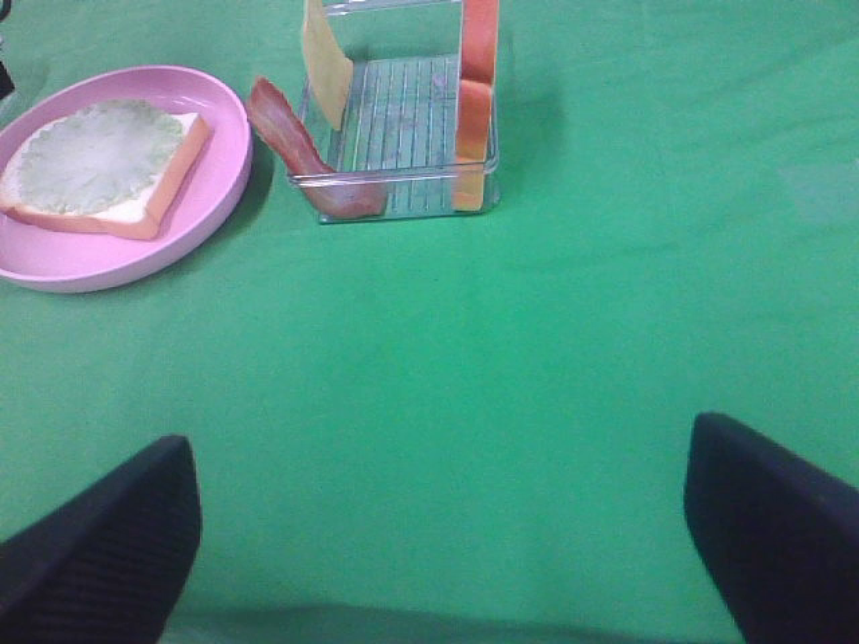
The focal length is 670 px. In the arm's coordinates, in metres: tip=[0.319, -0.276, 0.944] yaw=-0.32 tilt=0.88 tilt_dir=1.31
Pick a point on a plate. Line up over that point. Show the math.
Plate: pixel (43, 260)
Spot straight below the gripper: (449, 597)
Gap right in the picture ≈ -0.263 m
Gap up in the picture ≈ 0.209 m
Picture right, in the arm's axes = (cos(yaw), sin(yaw)) = (cos(-0.32), sin(-0.32)) = (0.949, -0.315)
Picture up, in the arm's axes = (-sin(yaw), cos(yaw)) = (0.315, 0.949)
Move = gap right × picture right + gap up × picture up = -0.263 × (0.949, -0.315) + 0.209 × (0.315, 0.949) = (-0.184, 0.281) m
New position = tip + move = (0.319, -0.276) + (-0.184, 0.281) = (0.135, 0.005) m
Length of the move = √((-0.184)² + 0.281²) = 0.336 m
Lined up before the move (within 0.02 m)? 0.336 ≥ 0.02, so no
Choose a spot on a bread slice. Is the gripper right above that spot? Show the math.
Bread slice: pixel (132, 218)
Spot straight below the gripper: (449, 597)
Gap right in the picture ≈ -0.199 m
Gap up in the picture ≈ 0.227 m
Picture right, in the arm's axes = (cos(yaw), sin(yaw)) = (cos(-0.32), sin(-0.32)) = (0.949, -0.315)
Picture up, in the arm's axes = (-sin(yaw), cos(yaw)) = (0.315, 0.949)
Move = gap right × picture right + gap up × picture up = -0.199 × (0.949, -0.315) + 0.227 × (0.315, 0.949) = (-0.117, 0.278) m
New position = tip + move = (0.319, -0.276) + (-0.117, 0.278) = (0.202, 0.002) m
Length of the move = √((-0.117)² + 0.278²) = 0.302 m
Lined up (within 0.02 m)? 0.302 ≥ 0.02, so no
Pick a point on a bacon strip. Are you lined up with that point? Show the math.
Bacon strip: pixel (273, 117)
Spot straight below the gripper: (449, 597)
Gap right in the picture ≈ -0.099 m
Gap up in the picture ≈ 0.258 m
Picture right, in the arm's axes = (cos(yaw), sin(yaw)) = (cos(-0.32), sin(-0.32)) = (0.949, -0.315)
Picture up, in the arm's axes = (-sin(yaw), cos(yaw)) = (0.315, 0.949)
Move = gap right × picture right + gap up × picture up = -0.099 × (0.949, -0.315) + 0.258 × (0.315, 0.949) = (-0.013, 0.276) m
New position = tip + move = (0.319, -0.276) + (-0.013, 0.276) = (0.306, 0.000) m
Length of the move = √((-0.013)² + 0.276²) = 0.276 m
Lined up (within 0.02 m)? 0.276 ≥ 0.02, so no
